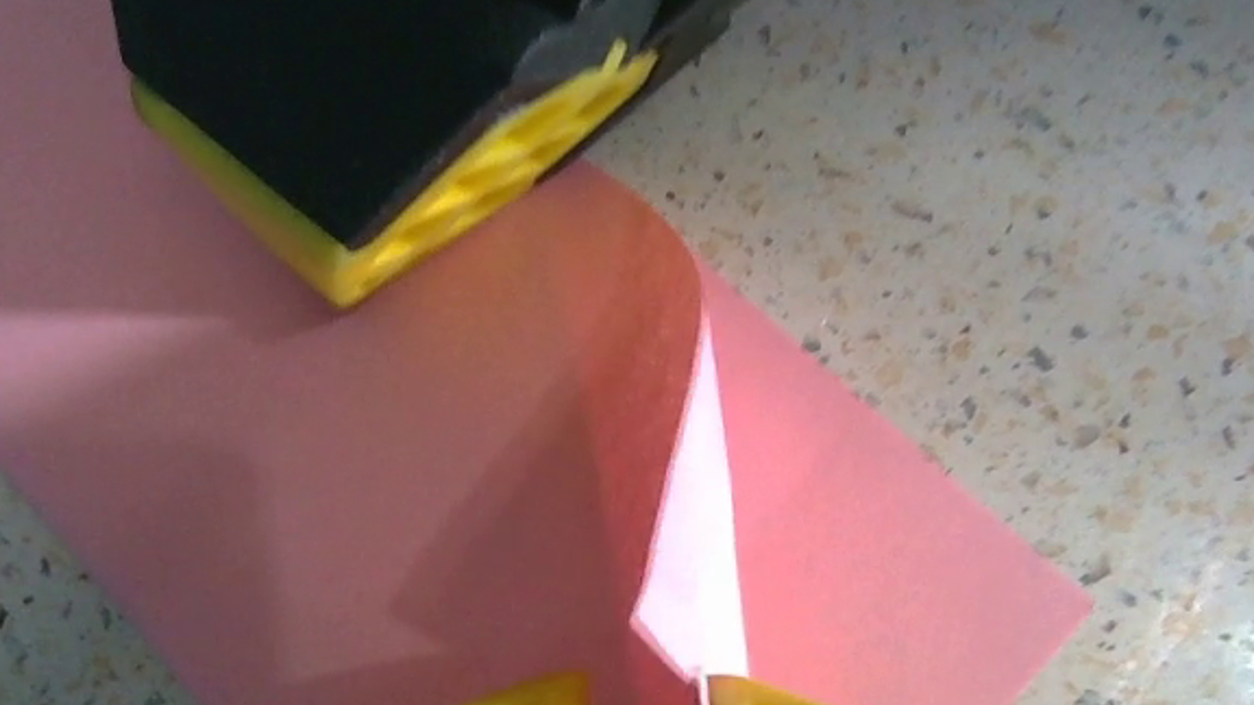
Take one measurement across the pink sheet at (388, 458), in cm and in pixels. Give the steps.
Physical span: about 9.9 cm
Opposite edges: (187, 685), (625, 192)
Apparent span = sqrt((625 - 187)^2 + (685 - 192)^2) = 659 px
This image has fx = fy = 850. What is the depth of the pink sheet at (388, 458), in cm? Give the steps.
Depth = focal length * physical span / apparent span = 850 * 9.9 / 659 = 12.8 cm
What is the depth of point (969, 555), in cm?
11.9
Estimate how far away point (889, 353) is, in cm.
12.8
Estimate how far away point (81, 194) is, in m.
0.143
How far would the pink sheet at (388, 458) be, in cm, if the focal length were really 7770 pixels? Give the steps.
Depth = focal length * physical span / apparent span = 7770 * 9.9 / 659 = 116.7 cm
